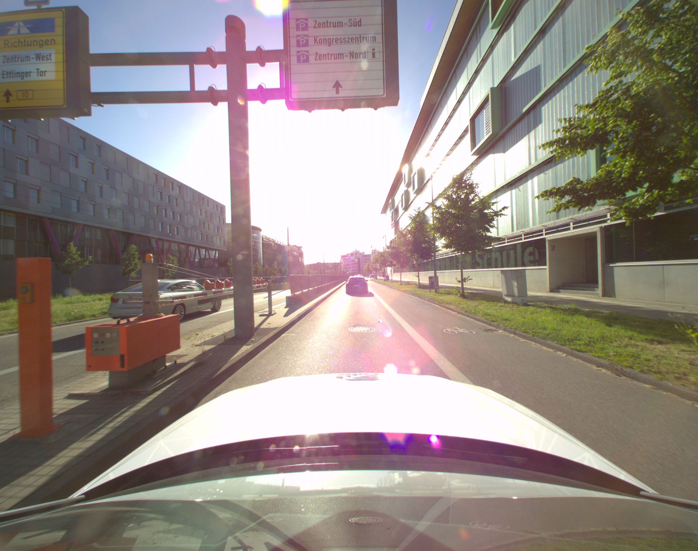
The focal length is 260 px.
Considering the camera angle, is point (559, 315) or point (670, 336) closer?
point (670, 336)

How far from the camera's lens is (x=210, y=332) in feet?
22.1

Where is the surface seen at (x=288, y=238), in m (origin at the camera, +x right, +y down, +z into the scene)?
(-11.17, -5.91, 44.59)

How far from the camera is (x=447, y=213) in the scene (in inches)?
566

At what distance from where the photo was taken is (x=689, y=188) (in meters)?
4.58

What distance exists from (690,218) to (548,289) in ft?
21.5

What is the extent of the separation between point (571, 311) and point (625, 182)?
464 centimetres

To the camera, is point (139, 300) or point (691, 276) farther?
point (691, 276)

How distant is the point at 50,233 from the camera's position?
40.4 meters

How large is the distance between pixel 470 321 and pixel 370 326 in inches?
124

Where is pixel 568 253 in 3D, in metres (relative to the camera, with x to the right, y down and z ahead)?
(11.79, -1.11, 14.33)

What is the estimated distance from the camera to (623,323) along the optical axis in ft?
20.4

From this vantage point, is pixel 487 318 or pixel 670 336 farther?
pixel 487 318

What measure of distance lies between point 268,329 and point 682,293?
1323 cm

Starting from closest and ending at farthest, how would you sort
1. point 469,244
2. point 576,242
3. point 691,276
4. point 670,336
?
point 670,336, point 691,276, point 469,244, point 576,242

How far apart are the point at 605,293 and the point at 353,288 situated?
46.2 ft

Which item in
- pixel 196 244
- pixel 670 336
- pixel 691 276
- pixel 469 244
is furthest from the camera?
pixel 196 244

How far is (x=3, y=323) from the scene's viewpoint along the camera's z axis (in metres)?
8.66

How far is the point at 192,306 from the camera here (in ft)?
33.1

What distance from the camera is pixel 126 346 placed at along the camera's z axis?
126 inches

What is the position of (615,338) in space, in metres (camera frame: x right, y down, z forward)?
(5.13, 1.25, 5.12)

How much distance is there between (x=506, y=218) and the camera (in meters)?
18.5

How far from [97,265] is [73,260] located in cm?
1556
